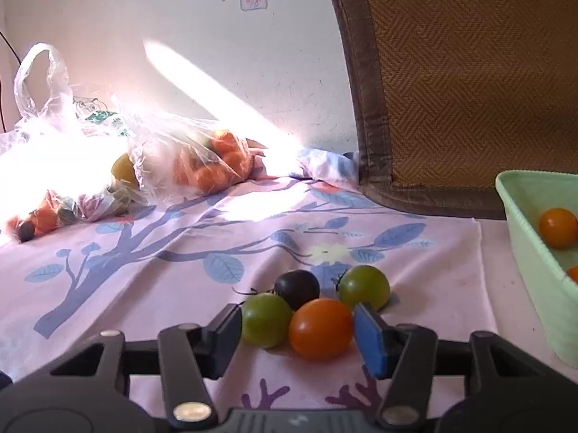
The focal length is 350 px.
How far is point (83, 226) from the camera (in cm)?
33.8
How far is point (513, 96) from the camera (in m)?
0.295
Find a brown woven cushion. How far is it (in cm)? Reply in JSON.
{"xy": [496, 50], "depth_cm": 28.1}
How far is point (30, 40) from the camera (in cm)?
45.5
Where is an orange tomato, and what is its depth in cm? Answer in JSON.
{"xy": [321, 331], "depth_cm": 16.0}
